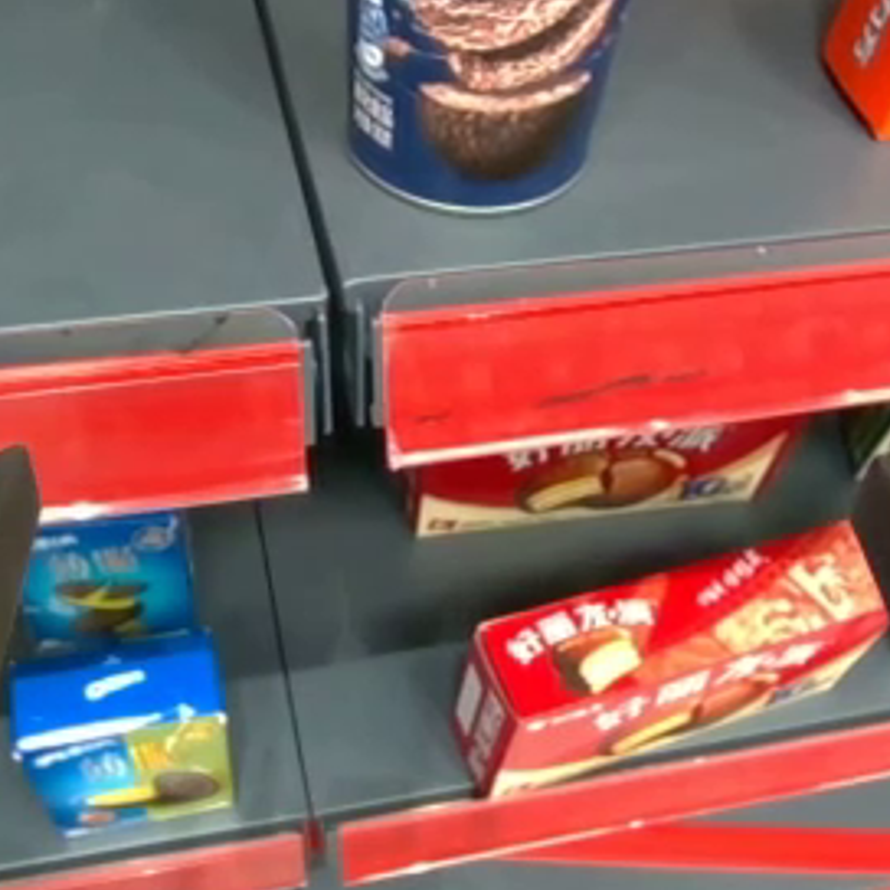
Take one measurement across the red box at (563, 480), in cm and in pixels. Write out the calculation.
True size ~ 27.2 cm
Edge pixels: (409, 498), (783, 456)
Apparent size = sqrt((783 - 409)**2 + (498 - 456)**2) = 376 px
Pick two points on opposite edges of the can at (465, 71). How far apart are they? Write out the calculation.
True size ~ 6.9 cm
Edge pixels: (351, 71), (606, 71)
Apparent size = 606 - 351 = 255 px
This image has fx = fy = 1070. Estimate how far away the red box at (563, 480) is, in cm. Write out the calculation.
Distance from the camera = focal length * true size / apparent size = 1070 * 27.2 / 376 = 77.4 cm
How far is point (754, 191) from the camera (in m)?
0.308
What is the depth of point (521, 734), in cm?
55.8
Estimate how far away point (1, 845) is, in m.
0.586
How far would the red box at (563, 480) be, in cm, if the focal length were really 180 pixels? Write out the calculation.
Distance from the camera = focal length * true size / apparent size = 180 * 27.2 / 376 = 13.0 cm
